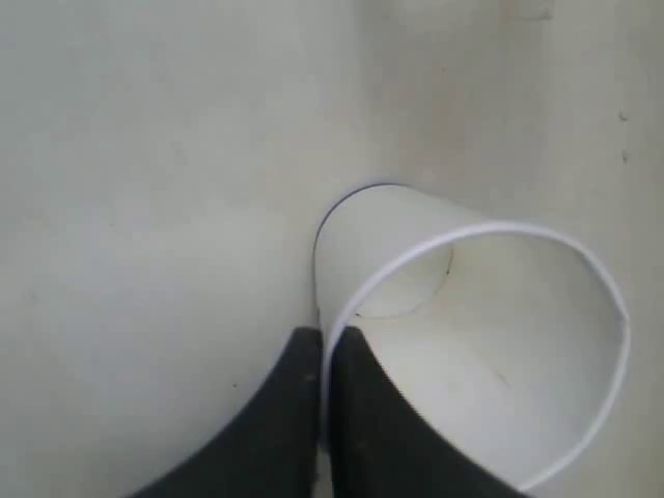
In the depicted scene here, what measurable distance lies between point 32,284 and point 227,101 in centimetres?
9.1

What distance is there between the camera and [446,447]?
0.072 m

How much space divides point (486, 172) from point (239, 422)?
0.139 metres

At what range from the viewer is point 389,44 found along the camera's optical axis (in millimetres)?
166

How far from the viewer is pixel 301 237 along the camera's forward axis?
7.26 inches

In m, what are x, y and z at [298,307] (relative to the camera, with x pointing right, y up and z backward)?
(-0.012, -0.030, -0.193)

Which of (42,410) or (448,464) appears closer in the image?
(448,464)

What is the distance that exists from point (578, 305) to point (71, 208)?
0.163 m

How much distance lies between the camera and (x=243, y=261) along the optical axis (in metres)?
0.184

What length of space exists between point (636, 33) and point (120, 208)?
0.186 metres

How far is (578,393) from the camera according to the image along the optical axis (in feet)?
0.471

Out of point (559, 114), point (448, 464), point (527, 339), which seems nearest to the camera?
point (448, 464)

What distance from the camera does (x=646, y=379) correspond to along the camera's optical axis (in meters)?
0.242

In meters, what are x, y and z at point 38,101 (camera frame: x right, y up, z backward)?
(-0.088, 0.038, -0.156)

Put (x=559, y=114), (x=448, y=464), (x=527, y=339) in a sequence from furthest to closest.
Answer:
(x=559, y=114) > (x=527, y=339) > (x=448, y=464)

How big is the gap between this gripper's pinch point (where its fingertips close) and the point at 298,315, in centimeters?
7.6

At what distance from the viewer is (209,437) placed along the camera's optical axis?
20.7cm

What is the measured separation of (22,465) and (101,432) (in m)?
0.033

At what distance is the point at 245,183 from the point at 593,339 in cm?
11.8

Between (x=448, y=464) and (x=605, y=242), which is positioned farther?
(x=605, y=242)

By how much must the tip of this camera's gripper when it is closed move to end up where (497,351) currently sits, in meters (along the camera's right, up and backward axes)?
(0.054, -0.008, -0.044)

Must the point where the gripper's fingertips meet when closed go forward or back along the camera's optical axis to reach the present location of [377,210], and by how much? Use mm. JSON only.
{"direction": "forward", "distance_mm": 45}

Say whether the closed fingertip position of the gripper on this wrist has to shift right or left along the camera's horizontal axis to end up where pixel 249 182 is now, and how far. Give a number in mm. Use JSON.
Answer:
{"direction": "left", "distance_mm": 27}

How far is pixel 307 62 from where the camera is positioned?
0.164 m

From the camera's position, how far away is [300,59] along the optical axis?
16.4 centimetres

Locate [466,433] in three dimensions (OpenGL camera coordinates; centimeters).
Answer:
(3.9, -5.9, -14.8)
